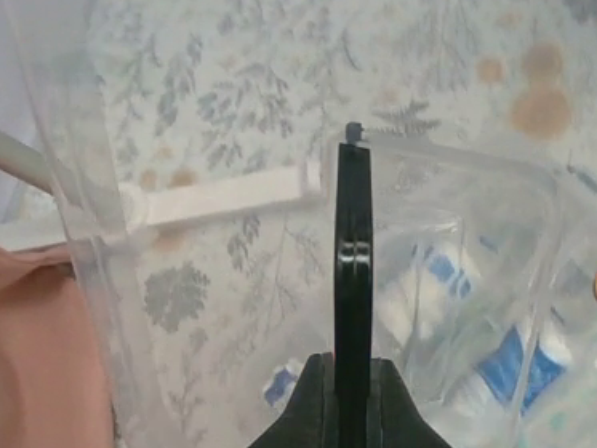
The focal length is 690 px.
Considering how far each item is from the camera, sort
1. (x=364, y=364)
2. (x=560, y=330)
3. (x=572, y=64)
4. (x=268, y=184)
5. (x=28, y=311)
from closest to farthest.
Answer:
(x=364, y=364) → (x=560, y=330) → (x=572, y=64) → (x=268, y=184) → (x=28, y=311)

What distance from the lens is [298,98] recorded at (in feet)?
1.928

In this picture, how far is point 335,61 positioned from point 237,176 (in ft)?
0.412

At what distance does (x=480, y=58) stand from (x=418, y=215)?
221 millimetres

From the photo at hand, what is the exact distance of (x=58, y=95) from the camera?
2.348 ft

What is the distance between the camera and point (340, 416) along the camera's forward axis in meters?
0.103

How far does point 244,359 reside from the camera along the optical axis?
1.719ft

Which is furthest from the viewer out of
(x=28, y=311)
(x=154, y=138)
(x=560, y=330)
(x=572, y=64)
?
(x=154, y=138)

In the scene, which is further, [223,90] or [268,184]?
[223,90]

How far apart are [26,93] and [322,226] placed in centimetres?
36.1

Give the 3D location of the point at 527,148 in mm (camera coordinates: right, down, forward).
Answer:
(164, -54, 484)

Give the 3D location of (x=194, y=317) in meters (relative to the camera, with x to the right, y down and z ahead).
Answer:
(-0.081, 0.075, 0.556)

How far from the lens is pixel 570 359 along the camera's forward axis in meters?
0.300

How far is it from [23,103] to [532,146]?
0.497 m

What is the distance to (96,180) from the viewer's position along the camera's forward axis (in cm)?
65.2

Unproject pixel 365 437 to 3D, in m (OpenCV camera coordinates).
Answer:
(0.010, 0.030, 0.095)

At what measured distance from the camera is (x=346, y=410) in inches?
4.16

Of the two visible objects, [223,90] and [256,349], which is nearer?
[256,349]

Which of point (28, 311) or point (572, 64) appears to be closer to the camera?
point (572, 64)

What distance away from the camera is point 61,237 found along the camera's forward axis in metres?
0.617

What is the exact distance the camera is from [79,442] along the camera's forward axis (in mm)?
527

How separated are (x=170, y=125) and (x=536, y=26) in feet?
1.062

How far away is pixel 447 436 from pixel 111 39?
0.551 metres
